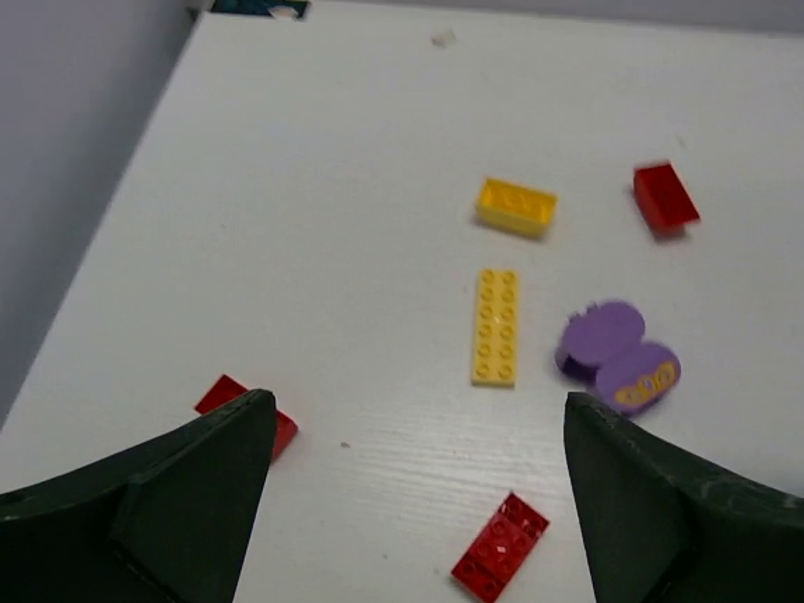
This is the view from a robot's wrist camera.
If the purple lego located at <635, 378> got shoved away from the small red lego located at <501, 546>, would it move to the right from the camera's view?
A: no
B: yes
B: yes
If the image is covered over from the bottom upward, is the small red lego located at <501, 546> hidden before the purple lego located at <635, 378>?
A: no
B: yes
B: yes
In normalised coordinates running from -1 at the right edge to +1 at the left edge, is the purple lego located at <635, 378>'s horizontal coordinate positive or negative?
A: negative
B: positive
A: negative
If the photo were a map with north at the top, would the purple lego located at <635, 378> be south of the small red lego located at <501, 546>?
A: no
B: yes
A: no
